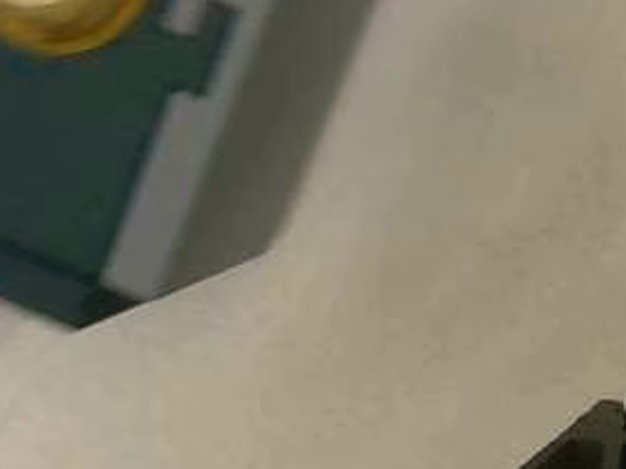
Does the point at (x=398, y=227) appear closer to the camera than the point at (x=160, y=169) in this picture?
No.
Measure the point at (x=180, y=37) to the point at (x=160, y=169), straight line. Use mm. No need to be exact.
23 mm.
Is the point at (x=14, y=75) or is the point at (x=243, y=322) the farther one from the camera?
The point at (x=243, y=322).
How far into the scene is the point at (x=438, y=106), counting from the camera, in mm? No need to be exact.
259 mm.
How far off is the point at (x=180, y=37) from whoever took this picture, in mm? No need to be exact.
176 mm.
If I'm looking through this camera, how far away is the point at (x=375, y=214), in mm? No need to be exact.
265 mm.
